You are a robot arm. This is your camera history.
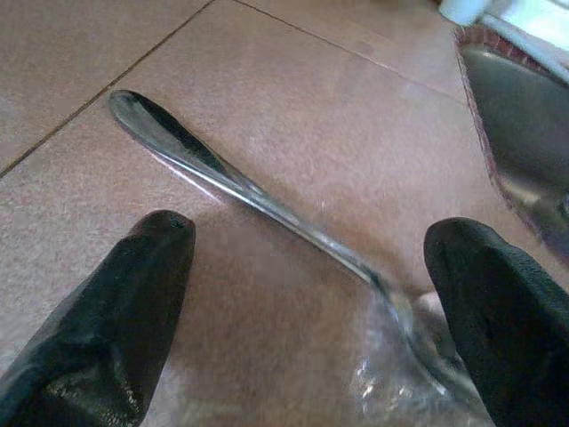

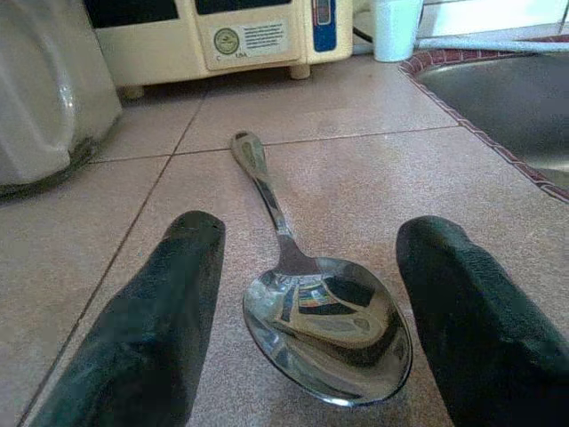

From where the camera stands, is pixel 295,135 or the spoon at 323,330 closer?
the spoon at 323,330

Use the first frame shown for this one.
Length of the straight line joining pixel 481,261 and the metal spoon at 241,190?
0.082 m

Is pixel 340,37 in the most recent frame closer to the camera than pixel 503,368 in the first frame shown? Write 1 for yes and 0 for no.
0

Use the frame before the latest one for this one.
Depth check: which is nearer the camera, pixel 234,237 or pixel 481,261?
pixel 481,261

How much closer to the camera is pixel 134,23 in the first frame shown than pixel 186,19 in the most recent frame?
0.090 m

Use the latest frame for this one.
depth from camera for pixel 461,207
0.156 m

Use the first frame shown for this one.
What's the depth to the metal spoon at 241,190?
0.130 m

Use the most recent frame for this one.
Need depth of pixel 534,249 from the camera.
0.132 m

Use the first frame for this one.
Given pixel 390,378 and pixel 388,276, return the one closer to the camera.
pixel 390,378

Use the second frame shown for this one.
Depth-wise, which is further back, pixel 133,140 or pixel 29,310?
pixel 133,140

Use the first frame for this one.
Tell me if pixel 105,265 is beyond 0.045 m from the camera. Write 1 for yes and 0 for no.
1

